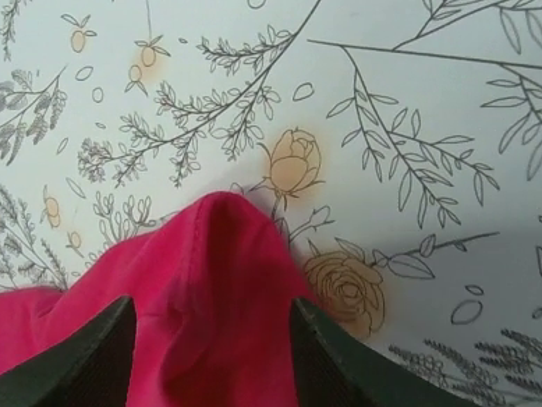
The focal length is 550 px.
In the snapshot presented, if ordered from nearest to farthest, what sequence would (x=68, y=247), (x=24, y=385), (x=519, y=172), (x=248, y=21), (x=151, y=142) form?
1. (x=24, y=385)
2. (x=519, y=172)
3. (x=248, y=21)
4. (x=151, y=142)
5. (x=68, y=247)

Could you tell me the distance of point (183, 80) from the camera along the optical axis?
0.586 feet

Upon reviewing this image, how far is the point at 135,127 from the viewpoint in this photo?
0.639 ft

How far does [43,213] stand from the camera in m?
0.240

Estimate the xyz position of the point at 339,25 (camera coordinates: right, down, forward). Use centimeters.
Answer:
(1.7, -4.5, 14.5)

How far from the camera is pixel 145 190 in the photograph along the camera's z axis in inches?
7.75

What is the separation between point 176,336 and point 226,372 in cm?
2.2

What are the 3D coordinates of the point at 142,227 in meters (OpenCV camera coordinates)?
(-0.048, 0.009, 0.201)

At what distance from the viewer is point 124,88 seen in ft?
0.641

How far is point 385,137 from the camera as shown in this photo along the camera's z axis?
0.464 ft

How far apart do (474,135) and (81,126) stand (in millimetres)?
148

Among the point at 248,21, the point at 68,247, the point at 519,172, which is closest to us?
the point at 519,172

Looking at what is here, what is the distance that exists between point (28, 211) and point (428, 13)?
195mm

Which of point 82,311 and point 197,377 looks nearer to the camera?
point 197,377

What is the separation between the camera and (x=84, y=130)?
0.213m

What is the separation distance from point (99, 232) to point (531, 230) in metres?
0.157

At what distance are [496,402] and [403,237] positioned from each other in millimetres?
45

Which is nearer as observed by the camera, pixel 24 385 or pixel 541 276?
pixel 24 385

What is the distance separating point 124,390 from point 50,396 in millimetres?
52

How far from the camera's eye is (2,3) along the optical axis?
235 millimetres

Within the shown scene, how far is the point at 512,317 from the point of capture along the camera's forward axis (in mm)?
130

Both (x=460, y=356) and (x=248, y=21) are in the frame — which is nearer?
(x=460, y=356)

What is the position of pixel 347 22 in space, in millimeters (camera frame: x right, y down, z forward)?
(19, -45, 143)
